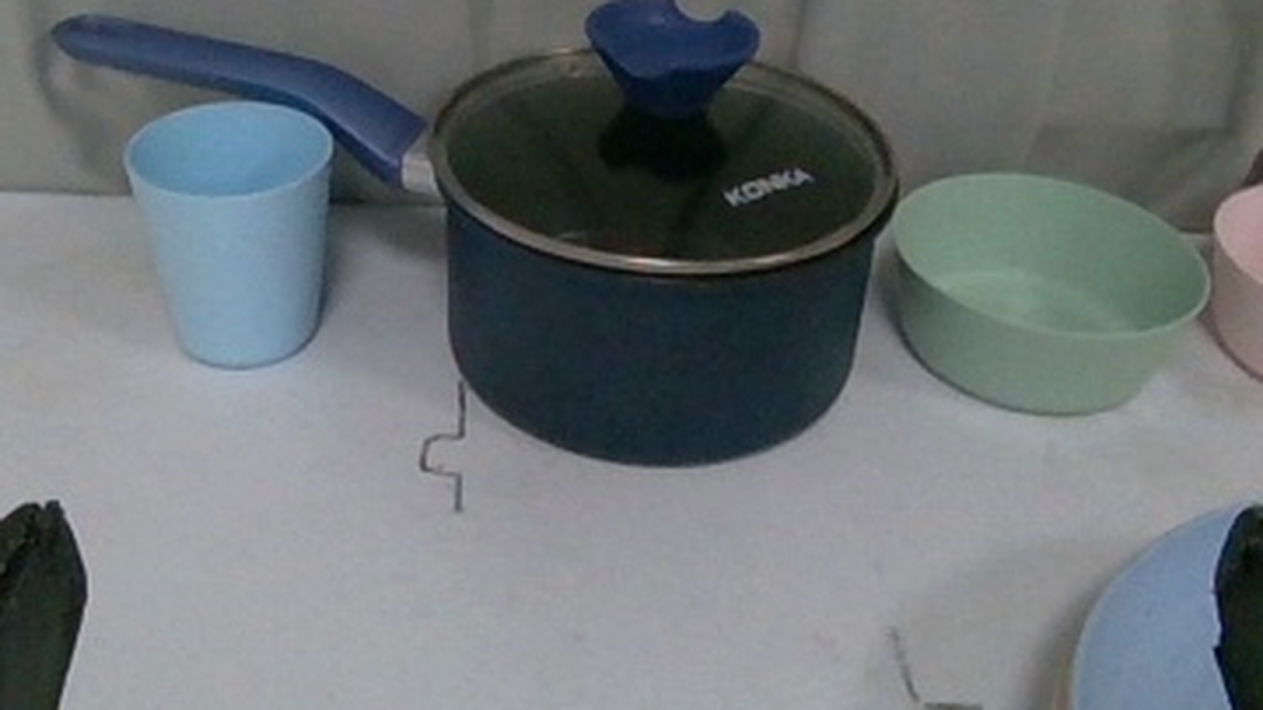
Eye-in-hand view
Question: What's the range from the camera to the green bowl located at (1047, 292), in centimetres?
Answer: 59.3 centimetres

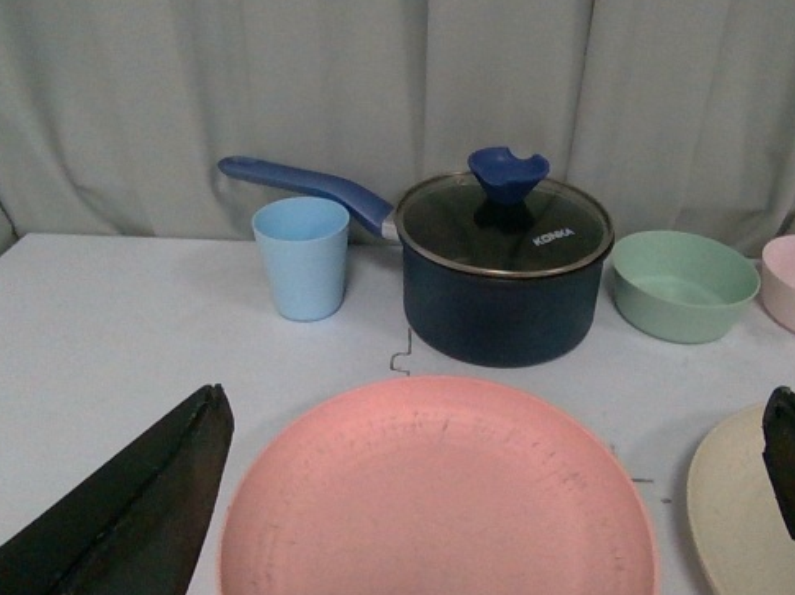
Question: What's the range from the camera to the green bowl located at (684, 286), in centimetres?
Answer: 59.3 centimetres

